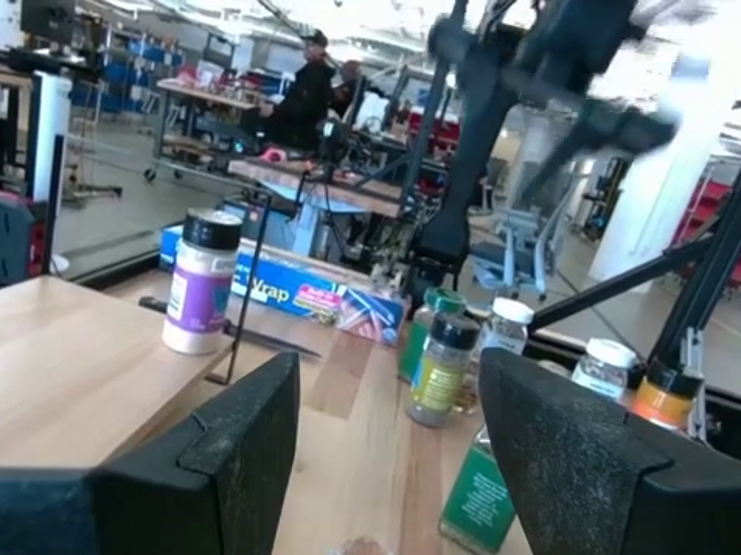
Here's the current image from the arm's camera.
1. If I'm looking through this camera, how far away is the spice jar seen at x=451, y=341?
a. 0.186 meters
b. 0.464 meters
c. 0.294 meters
b. 0.464 meters
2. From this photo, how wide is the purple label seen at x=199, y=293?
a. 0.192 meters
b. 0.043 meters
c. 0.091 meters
b. 0.043 meters
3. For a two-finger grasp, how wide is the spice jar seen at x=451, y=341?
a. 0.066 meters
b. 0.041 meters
b. 0.041 meters
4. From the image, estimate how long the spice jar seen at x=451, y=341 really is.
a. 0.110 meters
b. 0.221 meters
a. 0.110 meters
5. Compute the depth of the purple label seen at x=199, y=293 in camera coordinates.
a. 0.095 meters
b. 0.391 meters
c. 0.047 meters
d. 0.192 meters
b. 0.391 meters
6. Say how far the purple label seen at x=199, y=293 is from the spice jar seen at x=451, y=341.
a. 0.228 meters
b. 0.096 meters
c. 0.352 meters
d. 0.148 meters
a. 0.228 meters
